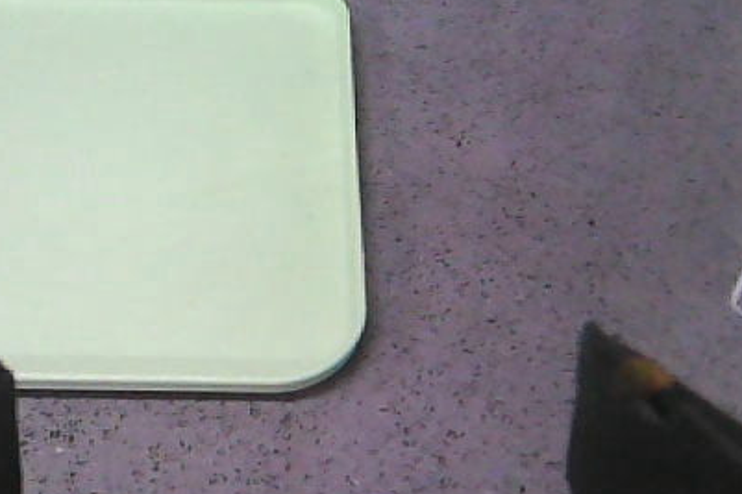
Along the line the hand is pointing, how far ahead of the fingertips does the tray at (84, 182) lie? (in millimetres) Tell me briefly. About 277 mm.
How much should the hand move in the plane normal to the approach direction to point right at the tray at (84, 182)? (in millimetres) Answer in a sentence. It's 87 mm to the left and 75 mm down.
